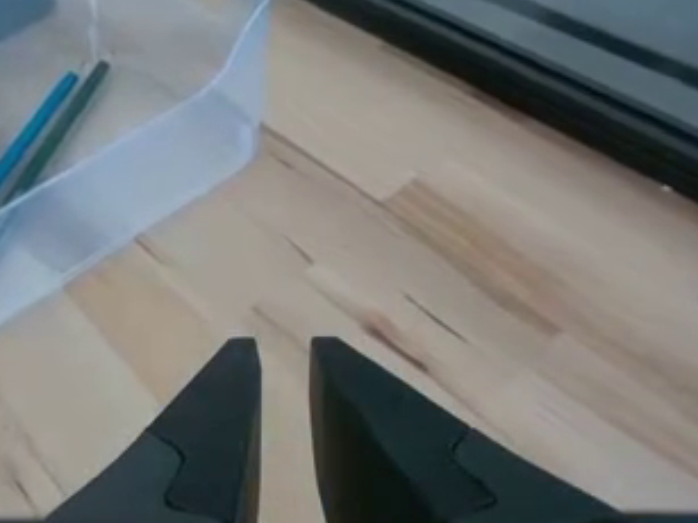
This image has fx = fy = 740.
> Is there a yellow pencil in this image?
No.
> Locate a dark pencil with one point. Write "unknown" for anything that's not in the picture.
(44, 155)
